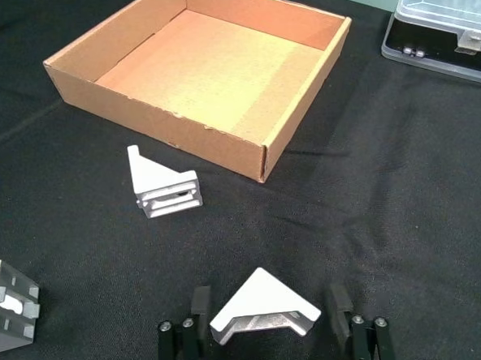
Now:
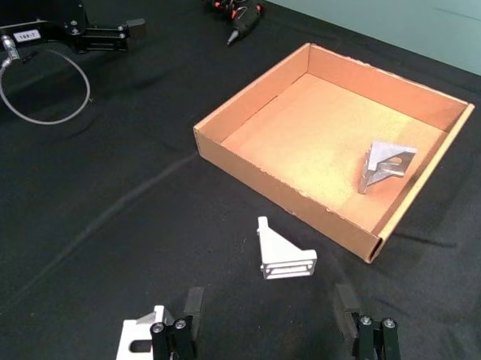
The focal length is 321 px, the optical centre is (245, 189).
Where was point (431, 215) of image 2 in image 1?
[323, 129]
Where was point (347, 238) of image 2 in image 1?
[235, 159]
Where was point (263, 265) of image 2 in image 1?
[138, 198]
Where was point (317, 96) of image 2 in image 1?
[199, 31]
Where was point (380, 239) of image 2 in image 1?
[265, 147]
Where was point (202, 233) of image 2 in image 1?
[70, 183]
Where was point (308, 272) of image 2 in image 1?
[196, 200]
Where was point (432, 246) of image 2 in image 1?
[326, 158]
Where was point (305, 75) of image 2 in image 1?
[184, 12]
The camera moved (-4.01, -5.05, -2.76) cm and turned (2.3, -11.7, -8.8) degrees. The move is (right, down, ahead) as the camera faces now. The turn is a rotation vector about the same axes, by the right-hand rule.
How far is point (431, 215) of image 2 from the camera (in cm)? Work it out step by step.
Same point in image 1: (323, 129)
Lens distortion: small
Without the rotation = (323, 129) rotated by (-2.3, 11.7, 8.8) degrees = (404, 157)
Shift in y = 157 - 215 = -58 px
Pixels from centre = 157 - 189 = -32 px
Depth = (focal length · move down - pixels from centre · move ahead) / shift = (321 · (-5.05) - (-32) · (-2.76)) / (-58) = (-1621.05 - 88.32) / (-58) = -1709.37 / (-58) = 29.5 cm
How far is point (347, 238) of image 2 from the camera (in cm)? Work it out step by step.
Same point in image 1: (235, 159)
Lens distortion: small
Without the rotation = (235, 159) rotated by (-2.3, 11.7, 8.8) degrees = (305, 175)
Shift in y = 175 - 238 = -63 px
Pixels from centre = 175 - 189 = -14 px
Depth = (focal length · move down - pixels from centre · move ahead) / shift = (321 · (-5.05) - (-14) · (-2.76)) / (-63) = (-1621.05 - 38.64) / (-63) = -1659.69 / (-63) = 26.3 cm
